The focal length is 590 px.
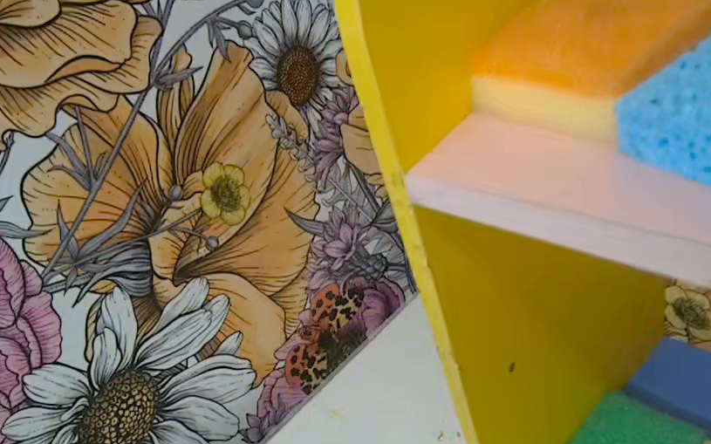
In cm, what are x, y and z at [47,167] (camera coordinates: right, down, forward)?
(-26.8, -3.9, 53.5)

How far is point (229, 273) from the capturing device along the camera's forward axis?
2.193 feet

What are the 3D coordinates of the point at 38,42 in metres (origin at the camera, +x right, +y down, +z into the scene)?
(-0.255, -0.128, 0.519)

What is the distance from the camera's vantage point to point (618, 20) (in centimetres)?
20.8

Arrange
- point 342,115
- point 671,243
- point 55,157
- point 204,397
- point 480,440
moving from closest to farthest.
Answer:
point 671,243
point 480,440
point 55,157
point 204,397
point 342,115

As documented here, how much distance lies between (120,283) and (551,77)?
50.0 cm

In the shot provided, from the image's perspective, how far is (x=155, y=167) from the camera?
596 mm

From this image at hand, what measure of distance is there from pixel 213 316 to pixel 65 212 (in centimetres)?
18.6

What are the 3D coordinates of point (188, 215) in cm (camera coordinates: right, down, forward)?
(-17.4, 0.0, 62.4)

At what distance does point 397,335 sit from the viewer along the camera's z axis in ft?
2.462

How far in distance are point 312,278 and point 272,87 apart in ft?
0.704

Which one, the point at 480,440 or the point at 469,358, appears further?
the point at 480,440

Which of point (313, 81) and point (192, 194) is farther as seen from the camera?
point (313, 81)

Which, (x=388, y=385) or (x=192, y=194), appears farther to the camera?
(x=388, y=385)

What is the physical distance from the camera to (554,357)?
335 mm

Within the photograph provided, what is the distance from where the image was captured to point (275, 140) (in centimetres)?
67.5

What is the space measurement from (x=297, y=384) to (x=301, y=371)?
0.018 m

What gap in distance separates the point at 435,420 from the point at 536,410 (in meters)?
0.304

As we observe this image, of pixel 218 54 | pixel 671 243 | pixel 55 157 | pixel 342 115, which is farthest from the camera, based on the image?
pixel 342 115

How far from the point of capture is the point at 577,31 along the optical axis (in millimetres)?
211

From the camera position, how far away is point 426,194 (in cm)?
22.0

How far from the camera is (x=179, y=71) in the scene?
0.595 m

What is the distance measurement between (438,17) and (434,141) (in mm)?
38
